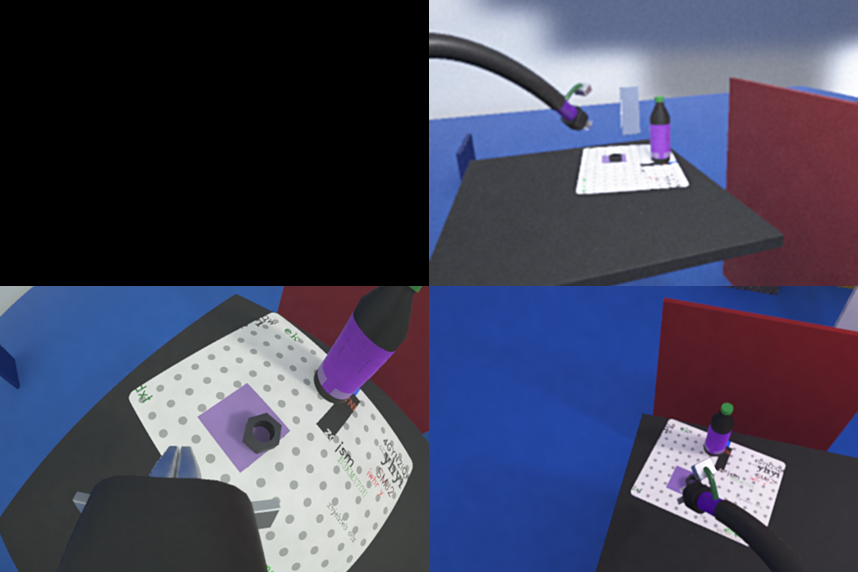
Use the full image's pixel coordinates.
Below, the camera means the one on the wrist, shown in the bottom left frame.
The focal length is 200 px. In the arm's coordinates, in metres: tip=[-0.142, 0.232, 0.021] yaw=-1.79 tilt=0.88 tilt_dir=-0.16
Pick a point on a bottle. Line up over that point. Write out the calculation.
Bottle: pixel (369, 335)
Where the gripper would land if lowered straight down: (195, 469)
Gap right in the image ~ 0.173 m
Gap up in the image ~ 0.086 m
Image right, in the arm's axes = (cos(yaw), sin(yaw)) = (cos(-1.79), sin(-1.79)) = (-0.217, -0.976)
Image up, in the arm's axes = (-sin(yaw), cos(yaw)) = (0.976, -0.217)
Move = gap right * image right + gap up * image up = 0.173 * (-0.217, -0.976) + 0.086 * (0.976, -0.217) = (0.046, -0.188) m
Goal = tip + move = (-0.142, 0.232) + (0.046, -0.188) = (-0.096, 0.044) m
Length of the move = sqrt(0.046**2 + (-0.188)**2) = 0.194 m
Lined up before moving (within 0.02 m)? 0.194 >= 0.02, so no
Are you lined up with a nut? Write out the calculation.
Nut: pixel (267, 425)
Where the gripper would land if lowered straight down: (195, 469)
Gap right in the image ~ 0.083 m
Gap up in the image ~ 0.045 m
Image right, in the arm's axes = (cos(yaw), sin(yaw)) = (cos(-1.79), sin(-1.79)) = (-0.217, -0.976)
Image up, in the arm's axes = (-sin(yaw), cos(yaw)) = (0.976, -0.217)
Move = gap right * image right + gap up * image up = 0.083 * (-0.217, -0.976) + 0.045 * (0.976, -0.217) = (0.026, -0.091) m
Goal = tip + move = (-0.142, 0.232) + (0.026, -0.091) = (-0.116, 0.141) m
Length of the move = sqrt(0.026**2 + (-0.091)**2) = 0.095 m
Lined up (within 0.02 m)? 0.095 >= 0.02, so no
